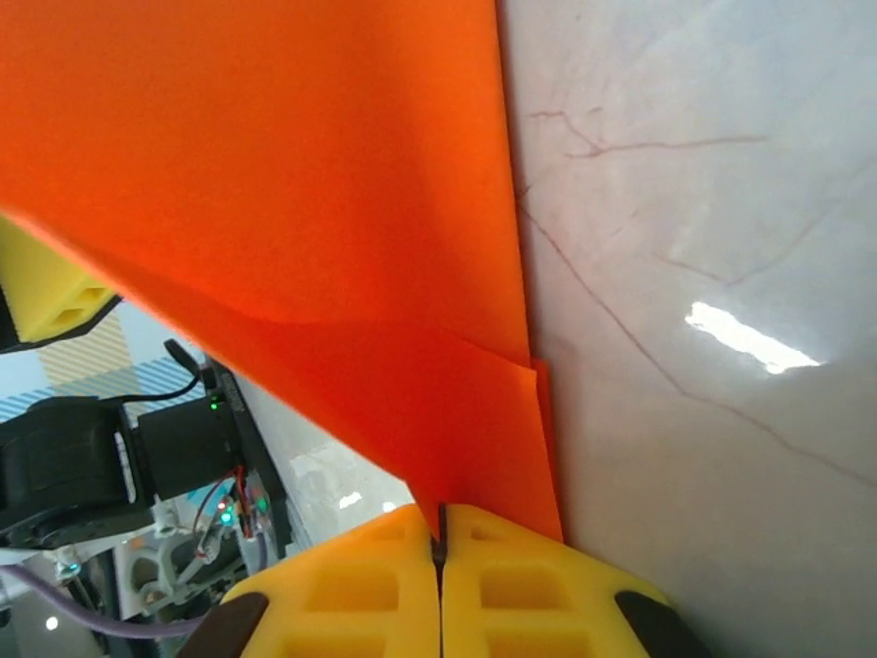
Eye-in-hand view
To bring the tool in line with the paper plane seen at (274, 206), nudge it left.
